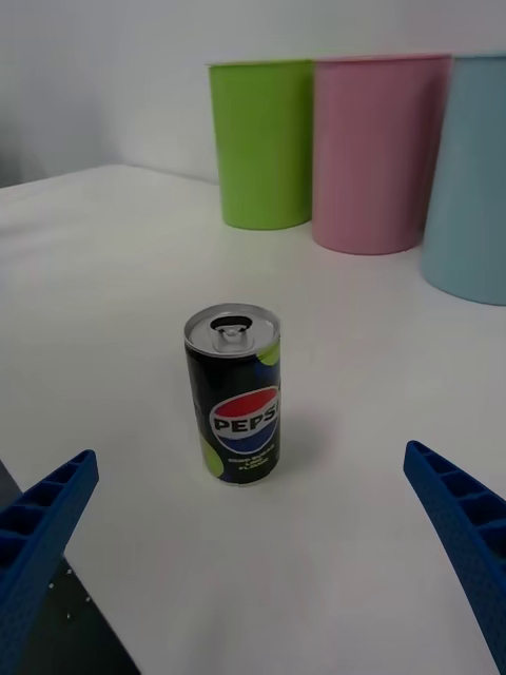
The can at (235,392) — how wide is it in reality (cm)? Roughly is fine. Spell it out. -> Five centimetres.
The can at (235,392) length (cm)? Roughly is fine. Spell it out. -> Eleven centimetres.
